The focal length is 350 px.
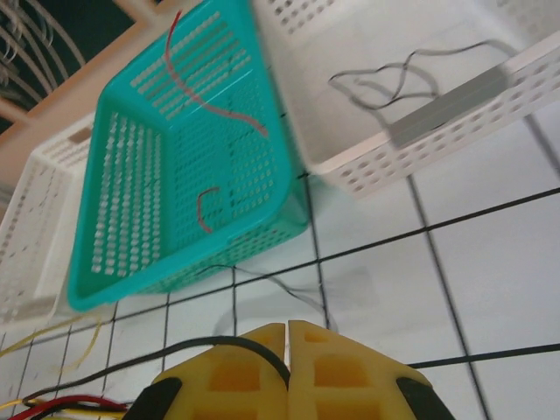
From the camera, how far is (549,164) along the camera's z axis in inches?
10.03

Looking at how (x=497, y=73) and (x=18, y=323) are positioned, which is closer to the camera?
(x=497, y=73)

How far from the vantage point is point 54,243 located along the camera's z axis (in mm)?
619

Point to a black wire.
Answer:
(210, 339)

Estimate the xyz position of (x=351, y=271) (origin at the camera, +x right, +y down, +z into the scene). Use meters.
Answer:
(0.063, 0.051, 0.304)

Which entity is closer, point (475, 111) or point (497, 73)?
point (497, 73)

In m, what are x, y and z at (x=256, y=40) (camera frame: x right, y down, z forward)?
(-0.022, -0.169, 0.336)

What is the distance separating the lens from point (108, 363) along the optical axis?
424 millimetres

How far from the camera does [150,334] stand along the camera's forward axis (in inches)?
15.93

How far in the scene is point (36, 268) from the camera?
0.598m

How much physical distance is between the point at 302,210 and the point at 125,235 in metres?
0.221

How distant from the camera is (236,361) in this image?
7.1 centimetres

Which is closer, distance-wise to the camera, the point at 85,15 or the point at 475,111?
the point at 475,111

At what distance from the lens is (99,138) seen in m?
0.453

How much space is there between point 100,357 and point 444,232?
42.9 centimetres

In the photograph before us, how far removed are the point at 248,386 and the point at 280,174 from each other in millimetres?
189

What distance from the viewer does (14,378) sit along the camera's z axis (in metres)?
0.521
